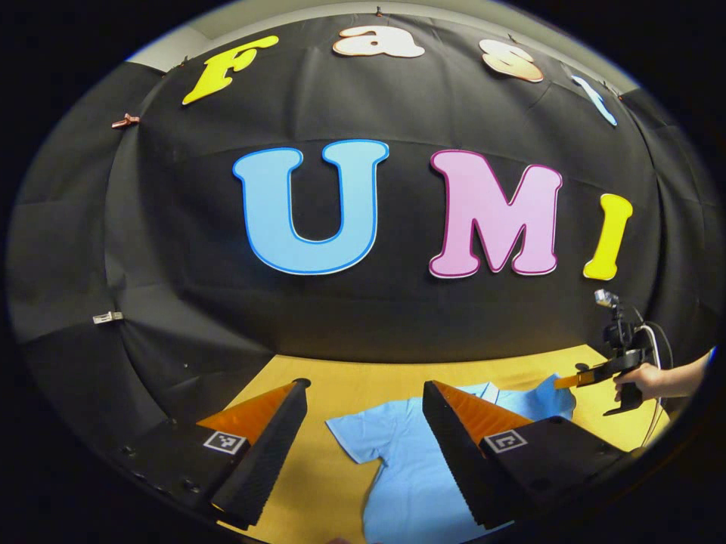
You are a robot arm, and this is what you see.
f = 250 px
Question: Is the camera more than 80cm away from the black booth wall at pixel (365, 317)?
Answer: No

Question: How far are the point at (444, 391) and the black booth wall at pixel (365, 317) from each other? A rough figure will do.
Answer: The distance separating the point at (444, 391) and the black booth wall at pixel (365, 317) is roughly 41cm.

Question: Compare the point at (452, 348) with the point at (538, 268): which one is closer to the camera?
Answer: Comparing the point at (452, 348) with the point at (538, 268), the nearer to the camera is the point at (538, 268).

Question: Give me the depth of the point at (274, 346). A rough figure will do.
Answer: The estimated depth of the point at (274, 346) from the camera is 59cm.

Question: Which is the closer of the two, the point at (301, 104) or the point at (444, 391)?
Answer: Comparing the point at (301, 104) and the point at (444, 391), the smaller distance from the camera belongs to the point at (444, 391).

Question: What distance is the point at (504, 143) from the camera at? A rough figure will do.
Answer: The camera is separated from the point at (504, 143) by 37cm.

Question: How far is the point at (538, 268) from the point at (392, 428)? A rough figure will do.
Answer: In the real scene, the point at (538, 268) and the point at (392, 428) are separated by 51cm, point to point.

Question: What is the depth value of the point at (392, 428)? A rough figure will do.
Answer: Seen from the camera, the point at (392, 428) lies at a depth of 37cm.

